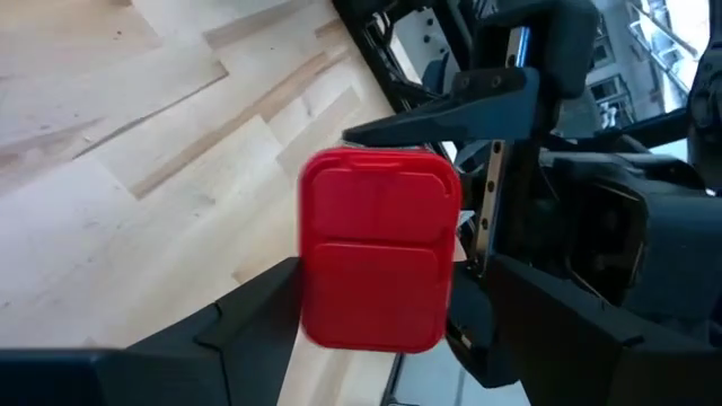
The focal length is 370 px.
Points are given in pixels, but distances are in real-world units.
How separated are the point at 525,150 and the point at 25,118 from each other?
285mm

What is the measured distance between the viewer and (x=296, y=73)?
438 millimetres

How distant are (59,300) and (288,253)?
0.18 meters

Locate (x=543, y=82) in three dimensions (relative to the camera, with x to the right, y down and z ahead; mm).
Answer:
(76, -53, 154)

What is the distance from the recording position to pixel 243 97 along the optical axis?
0.36m

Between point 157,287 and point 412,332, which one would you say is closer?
point 412,332

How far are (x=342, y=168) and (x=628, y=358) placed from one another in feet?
0.25

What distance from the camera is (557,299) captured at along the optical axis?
0.07 meters

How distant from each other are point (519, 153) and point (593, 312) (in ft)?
0.39

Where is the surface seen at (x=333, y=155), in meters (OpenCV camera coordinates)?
(-0.009, -0.015, 0.106)

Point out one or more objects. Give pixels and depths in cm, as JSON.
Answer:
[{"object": "red lid", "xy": [378, 244], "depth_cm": 10.6}]

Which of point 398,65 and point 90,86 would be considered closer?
point 90,86

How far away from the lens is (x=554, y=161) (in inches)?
6.67

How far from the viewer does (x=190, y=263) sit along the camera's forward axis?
275 millimetres

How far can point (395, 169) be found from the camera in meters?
0.10

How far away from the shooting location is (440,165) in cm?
10.3

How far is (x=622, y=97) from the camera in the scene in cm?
349.3

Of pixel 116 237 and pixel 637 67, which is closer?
pixel 116 237
